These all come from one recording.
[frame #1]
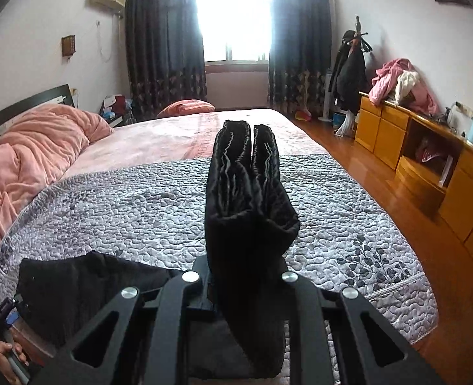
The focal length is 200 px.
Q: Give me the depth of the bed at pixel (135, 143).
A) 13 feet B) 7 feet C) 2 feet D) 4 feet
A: D) 4 feet
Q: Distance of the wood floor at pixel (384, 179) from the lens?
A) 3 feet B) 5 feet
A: B) 5 feet
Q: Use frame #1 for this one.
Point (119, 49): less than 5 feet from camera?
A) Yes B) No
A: B) No
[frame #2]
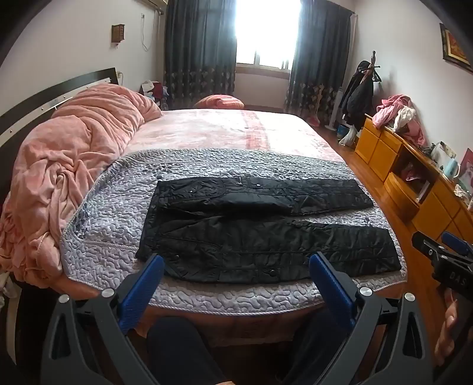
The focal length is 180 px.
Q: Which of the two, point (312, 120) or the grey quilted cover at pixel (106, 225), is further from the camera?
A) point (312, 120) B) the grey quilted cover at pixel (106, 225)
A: A) point (312, 120)
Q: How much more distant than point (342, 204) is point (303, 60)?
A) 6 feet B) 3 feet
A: A) 6 feet
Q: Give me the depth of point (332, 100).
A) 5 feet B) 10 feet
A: B) 10 feet
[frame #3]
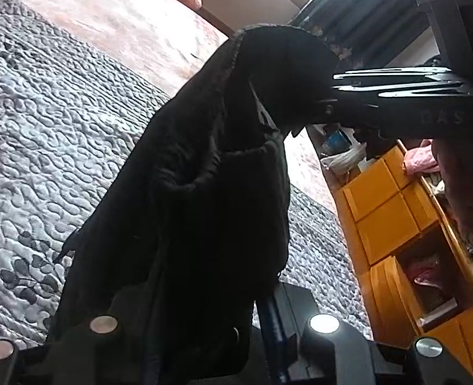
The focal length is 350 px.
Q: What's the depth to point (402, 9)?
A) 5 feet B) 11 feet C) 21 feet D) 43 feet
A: B) 11 feet
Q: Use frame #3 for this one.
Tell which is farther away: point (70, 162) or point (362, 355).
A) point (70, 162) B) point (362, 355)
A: A) point (70, 162)
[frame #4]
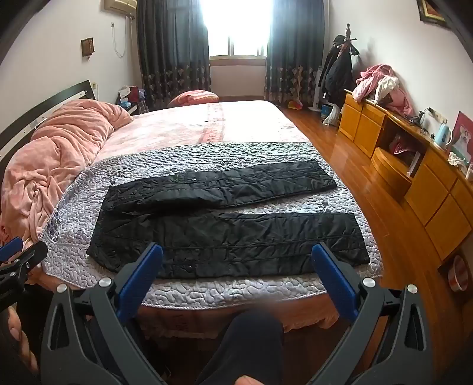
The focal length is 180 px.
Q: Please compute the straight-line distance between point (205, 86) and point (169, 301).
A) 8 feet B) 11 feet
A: B) 11 feet
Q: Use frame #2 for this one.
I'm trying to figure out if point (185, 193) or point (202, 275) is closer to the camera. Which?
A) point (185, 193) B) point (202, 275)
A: B) point (202, 275)
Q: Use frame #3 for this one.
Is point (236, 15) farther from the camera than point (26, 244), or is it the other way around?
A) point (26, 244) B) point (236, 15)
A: B) point (236, 15)
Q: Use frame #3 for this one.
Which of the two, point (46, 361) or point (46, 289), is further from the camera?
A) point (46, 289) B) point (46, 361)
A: A) point (46, 289)
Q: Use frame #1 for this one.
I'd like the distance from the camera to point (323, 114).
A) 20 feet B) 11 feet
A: B) 11 feet
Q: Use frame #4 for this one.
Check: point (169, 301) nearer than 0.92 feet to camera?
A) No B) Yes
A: A) No
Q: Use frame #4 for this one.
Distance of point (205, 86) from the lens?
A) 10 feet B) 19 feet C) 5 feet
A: A) 10 feet
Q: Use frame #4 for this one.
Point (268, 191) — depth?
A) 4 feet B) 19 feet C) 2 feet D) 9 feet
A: C) 2 feet
